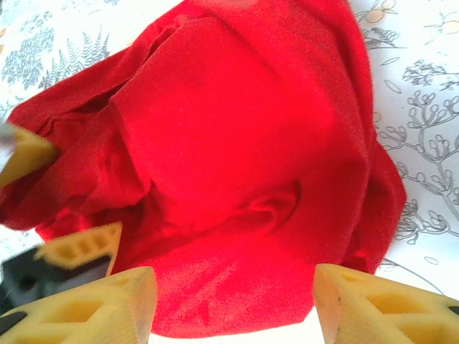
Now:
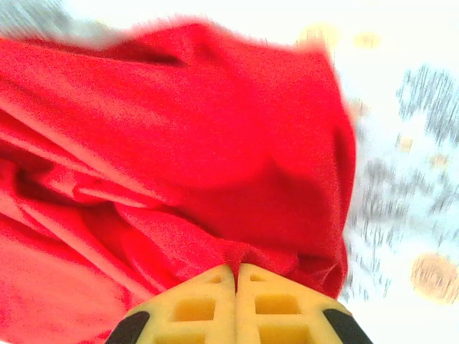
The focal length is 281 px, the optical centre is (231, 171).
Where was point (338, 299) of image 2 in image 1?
[404, 234]
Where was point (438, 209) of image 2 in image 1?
out of view
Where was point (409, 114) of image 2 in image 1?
out of view
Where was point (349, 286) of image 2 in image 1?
[415, 215]
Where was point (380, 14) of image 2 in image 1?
out of view
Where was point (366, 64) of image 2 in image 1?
out of view
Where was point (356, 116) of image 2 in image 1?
[377, 21]
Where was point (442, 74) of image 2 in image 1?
out of view
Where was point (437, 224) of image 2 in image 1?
out of view
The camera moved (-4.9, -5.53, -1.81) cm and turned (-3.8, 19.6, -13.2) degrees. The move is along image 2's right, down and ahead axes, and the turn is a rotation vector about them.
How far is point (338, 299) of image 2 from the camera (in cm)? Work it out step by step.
In image 1: (404, 234)
Lens distortion: small
Without the rotation = (404, 234) rotated by (3.8, -19.6, 13.2) degrees = (276, 231)
Disparity in y = 231 - 299 = -68 px
Pixels from centre = 231 - 171 = 60 px
Depth = (focal length * move down - pixels from centre * move ahead) / disparity = (281 * (-5.53) - 60 * (-1.81)) / (-68) = (-1553.93 - (-108.6)) / (-68) = -1445.33 / (-68) = 21.3 cm
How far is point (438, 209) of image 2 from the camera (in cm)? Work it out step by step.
In image 1: out of view, so can't triangulate
Depth ≈ 21.5 cm
